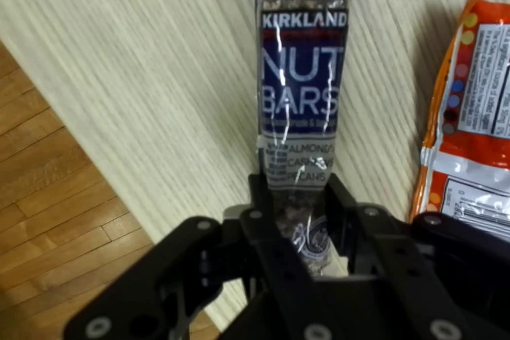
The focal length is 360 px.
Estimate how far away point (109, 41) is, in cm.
17.2
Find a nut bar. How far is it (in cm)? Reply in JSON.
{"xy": [300, 94], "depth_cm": 14.0}
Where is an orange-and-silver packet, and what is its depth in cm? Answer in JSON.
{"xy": [490, 124], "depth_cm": 15.1}
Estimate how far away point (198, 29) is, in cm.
16.8
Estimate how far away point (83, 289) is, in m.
1.145
